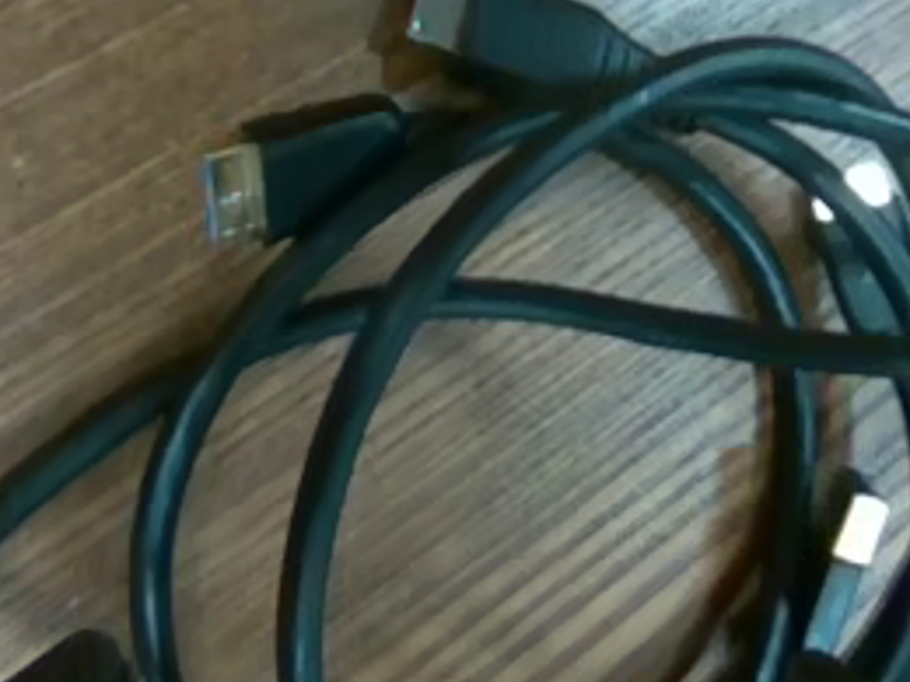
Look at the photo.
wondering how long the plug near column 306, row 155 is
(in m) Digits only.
0.026
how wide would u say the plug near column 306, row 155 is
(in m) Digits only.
0.014
